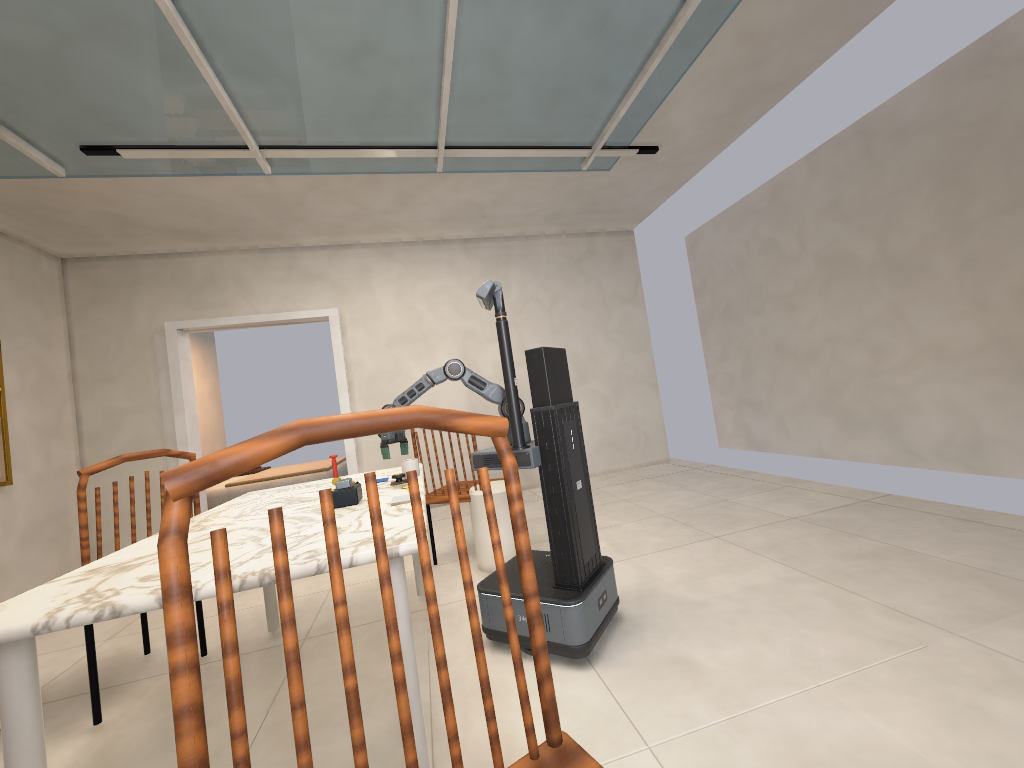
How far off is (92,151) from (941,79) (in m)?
5.82

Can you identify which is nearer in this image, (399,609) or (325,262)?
(399,609)

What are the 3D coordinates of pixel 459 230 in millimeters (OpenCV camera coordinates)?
(-585, -1710, 4618)

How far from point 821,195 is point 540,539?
13.471 ft

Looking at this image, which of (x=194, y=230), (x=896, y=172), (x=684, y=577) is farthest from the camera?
(x=194, y=230)

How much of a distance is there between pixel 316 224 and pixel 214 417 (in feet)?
15.00

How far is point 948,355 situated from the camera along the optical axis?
316.3 cm

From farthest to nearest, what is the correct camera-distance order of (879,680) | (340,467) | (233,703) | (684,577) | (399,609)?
(340,467) → (684,577) → (879,680) → (399,609) → (233,703)

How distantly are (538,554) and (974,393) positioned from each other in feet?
11.46

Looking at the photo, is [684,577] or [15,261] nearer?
[684,577]

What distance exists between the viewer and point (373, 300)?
15.007 feet

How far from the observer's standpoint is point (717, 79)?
282.5 centimetres

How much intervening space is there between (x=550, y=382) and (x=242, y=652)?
2.00 m

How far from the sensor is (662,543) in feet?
8.65

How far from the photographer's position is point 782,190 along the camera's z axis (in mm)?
4323

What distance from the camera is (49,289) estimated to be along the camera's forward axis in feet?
12.46

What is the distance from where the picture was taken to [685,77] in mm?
2763

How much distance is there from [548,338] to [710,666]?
3854 mm

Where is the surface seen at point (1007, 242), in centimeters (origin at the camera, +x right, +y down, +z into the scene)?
(332.3, -94.9, 278.1)

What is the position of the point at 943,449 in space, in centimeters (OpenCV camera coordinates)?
(340.3, 51.6, 327.0)

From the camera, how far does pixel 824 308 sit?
4051mm

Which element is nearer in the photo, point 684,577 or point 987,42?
point 684,577

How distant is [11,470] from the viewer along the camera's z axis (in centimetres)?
314.7
